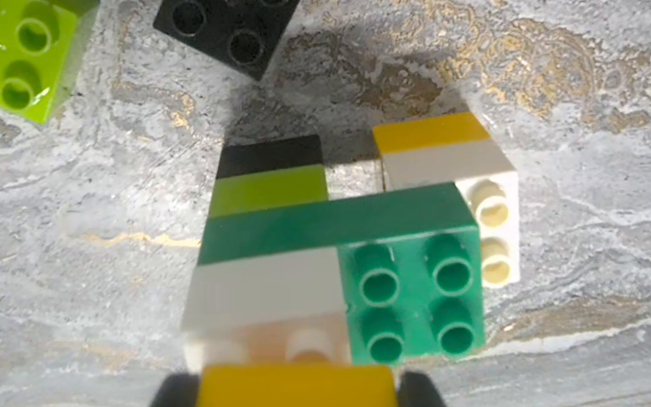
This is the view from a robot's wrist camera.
far object point x=188, y=10 vs point x=208, y=401 - Point x=188, y=10
nearest pick (point x=495, y=118, the half-built giraffe @ x=343, y=240) - The half-built giraffe @ x=343, y=240
closer to viewer point x=223, y=157 vs the lime brick @ x=11, y=39 - The lime brick @ x=11, y=39
